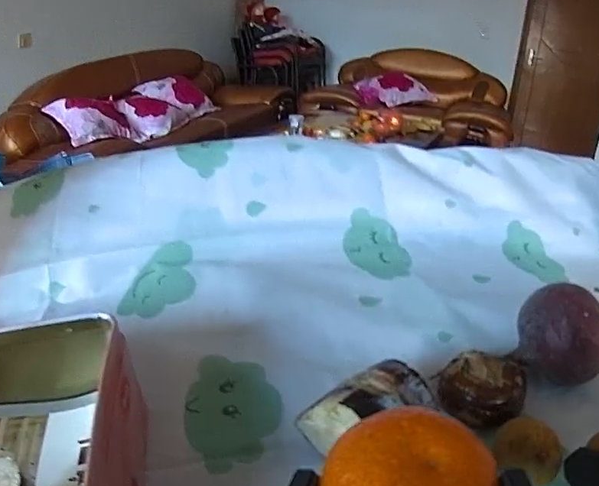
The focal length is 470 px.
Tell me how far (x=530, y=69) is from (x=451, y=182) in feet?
13.240

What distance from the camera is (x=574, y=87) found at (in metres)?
3.515

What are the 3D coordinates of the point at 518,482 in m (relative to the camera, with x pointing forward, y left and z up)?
(0.088, -0.049, -0.054)

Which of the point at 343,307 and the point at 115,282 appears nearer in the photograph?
the point at 343,307

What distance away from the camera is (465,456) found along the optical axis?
0.094 meters

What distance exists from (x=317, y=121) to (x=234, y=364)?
82.54 inches

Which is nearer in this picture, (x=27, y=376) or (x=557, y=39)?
(x=27, y=376)

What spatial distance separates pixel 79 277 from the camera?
0.948ft

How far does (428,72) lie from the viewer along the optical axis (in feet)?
11.501

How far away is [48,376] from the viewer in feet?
0.617

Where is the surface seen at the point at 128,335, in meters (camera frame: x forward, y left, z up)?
(0.246, 0.096, -0.045)

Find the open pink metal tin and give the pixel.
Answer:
[118, 422]

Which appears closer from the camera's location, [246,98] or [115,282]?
[115,282]

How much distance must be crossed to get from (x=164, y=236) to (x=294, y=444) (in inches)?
7.30

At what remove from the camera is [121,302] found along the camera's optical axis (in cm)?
27.6

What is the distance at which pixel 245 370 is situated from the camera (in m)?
0.214

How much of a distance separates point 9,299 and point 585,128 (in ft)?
14.541

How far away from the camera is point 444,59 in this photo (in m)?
3.534
